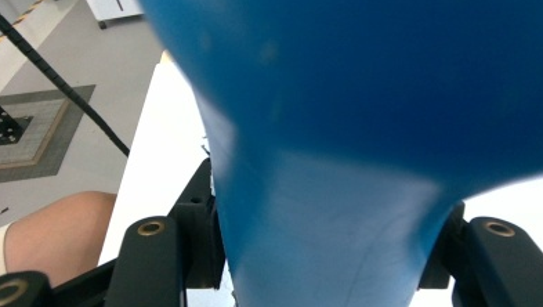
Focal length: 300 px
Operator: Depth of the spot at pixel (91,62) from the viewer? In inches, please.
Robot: Looks like 59.5in.
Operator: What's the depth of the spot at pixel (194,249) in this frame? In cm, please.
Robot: It's 7.8cm away.
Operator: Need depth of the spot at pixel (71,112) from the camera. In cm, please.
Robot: 130.6cm or so.
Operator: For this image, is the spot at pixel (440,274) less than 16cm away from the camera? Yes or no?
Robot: yes
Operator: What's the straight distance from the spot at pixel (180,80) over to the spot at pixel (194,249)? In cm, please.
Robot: Estimated: 37.3cm.
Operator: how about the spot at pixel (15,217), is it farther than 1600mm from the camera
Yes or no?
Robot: no
